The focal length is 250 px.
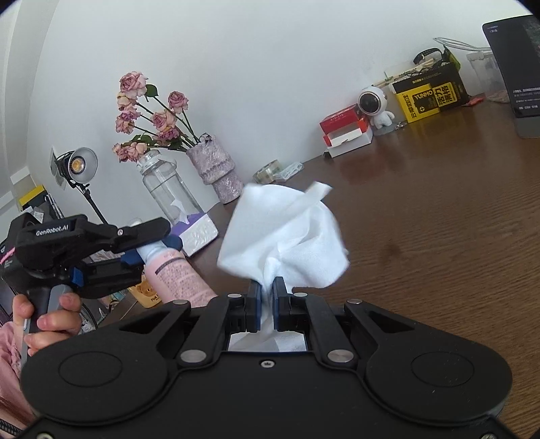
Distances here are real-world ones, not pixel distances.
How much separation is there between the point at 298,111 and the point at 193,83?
396 millimetres

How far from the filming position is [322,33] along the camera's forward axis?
1.754 ft

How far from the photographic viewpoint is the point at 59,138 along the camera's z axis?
135.0cm

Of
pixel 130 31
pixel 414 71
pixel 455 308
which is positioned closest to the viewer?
pixel 455 308

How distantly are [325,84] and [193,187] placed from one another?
0.635 metres

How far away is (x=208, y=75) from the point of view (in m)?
0.734

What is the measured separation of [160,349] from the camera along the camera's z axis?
58 mm

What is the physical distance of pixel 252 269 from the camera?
0.426 ft

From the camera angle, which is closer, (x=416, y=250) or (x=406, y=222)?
(x=416, y=250)

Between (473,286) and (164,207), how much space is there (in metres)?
0.703

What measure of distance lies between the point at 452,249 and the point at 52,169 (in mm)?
2668

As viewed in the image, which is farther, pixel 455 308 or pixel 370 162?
pixel 370 162

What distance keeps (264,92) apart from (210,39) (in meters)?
0.270

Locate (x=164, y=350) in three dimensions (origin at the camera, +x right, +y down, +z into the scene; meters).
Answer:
(-0.029, 0.037, 0.060)

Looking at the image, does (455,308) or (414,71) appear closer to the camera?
(455,308)

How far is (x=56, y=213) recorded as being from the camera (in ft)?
6.799

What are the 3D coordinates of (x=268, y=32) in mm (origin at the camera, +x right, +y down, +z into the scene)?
(7, -554, 585)

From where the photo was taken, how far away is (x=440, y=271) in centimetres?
16.5

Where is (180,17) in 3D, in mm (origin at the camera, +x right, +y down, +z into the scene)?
(-301, -718, 627)

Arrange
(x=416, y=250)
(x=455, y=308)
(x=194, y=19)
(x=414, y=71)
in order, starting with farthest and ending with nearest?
(x=194, y=19), (x=414, y=71), (x=416, y=250), (x=455, y=308)

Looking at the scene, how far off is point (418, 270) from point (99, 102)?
1.441 m

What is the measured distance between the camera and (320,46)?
1.840 ft

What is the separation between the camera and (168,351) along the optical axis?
0.063 m
